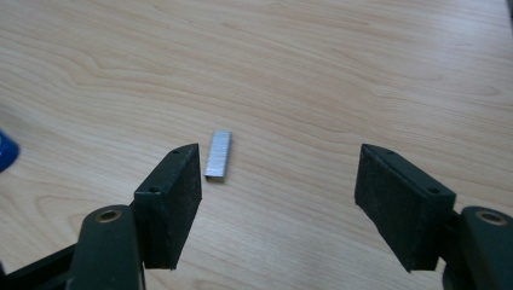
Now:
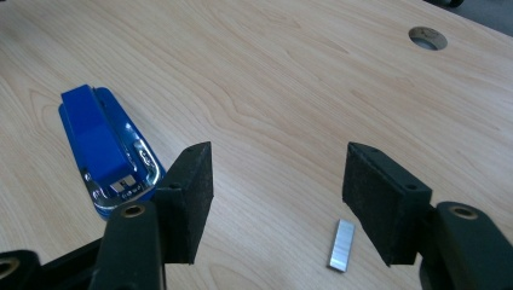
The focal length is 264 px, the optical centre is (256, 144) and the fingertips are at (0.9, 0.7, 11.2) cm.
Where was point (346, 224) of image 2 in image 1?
[221, 133]
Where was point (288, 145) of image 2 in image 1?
[159, 83]
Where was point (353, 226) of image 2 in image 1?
[229, 135]
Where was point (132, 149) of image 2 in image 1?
out of view
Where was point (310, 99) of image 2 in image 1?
[180, 40]
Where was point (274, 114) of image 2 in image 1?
[142, 61]
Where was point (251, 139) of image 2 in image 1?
[117, 88]
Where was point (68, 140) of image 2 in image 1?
out of view
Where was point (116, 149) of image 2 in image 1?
out of view
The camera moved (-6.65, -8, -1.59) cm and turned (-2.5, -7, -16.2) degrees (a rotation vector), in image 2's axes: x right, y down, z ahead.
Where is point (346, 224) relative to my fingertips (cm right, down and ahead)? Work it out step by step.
Same point in image 1: (221, 133)
Lens distortion: small
With the camera's turn undone = (221, 133) rotated by (2.5, 7, 16.2) degrees = (259, 117)
Parallax in y = 117 - 224 = -107 px
Pixels from centre = 117 - 144 = -27 px
Depth = (focal length · move down - pixels from centre · move ahead) / parallax = (264 · (-8) - (-27) · (-1.59)) / (-107) = (-2112 - 42.93) / (-107) = -2154.93 / (-107) = 20.1 cm
Right of the camera = (x - centre x) · depth / focal length = (346 - 256) · 20.1 / 264 = 6.9 cm
Down from the camera = (y - centre y) · depth / focal length = (224 - 144) · 20.1 / 264 = 6.1 cm
Offset = (right, down, depth) - fingertips = (6.9, 6.1, 20.1) - (0.9, 0.7, 11.2) = (6.0, 5.4, 8.9) cm
Between the fingers? no
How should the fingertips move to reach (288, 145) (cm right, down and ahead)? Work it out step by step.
Same point in image 1: (159, 83)
Lens distortion: small
With the camera's turn undone = (159, 83) rotated by (2.5, 7, 16.2) degrees = (215, 53)
Parallax in y = 53 - 145 = -92 px
Pixels from centre = 53 - 144 = -91 px
Depth = (focal length · move down - pixels from centre · move ahead) / parallax = (264 · (-8) - (-91) · (-1.59)) / (-92) = (-2112 - 144.69) / (-92) = -2256.69 / (-92) = 24.5 cm
Right of the camera = (x - centre x) · depth / focal length = (288 - 256) · 24.5 / 264 = 3.0 cm
Down from the camera = (y - centre y) · depth / focal length = (145 - 144) · 24.5 / 264 = 0.1 cm
Offset = (right, down, depth) - fingertips = (3.0, 0.1, 24.5) - (0.9, 0.7, 11.2) = (2.1, -0.6, 13.3) cm
Between the fingers? no
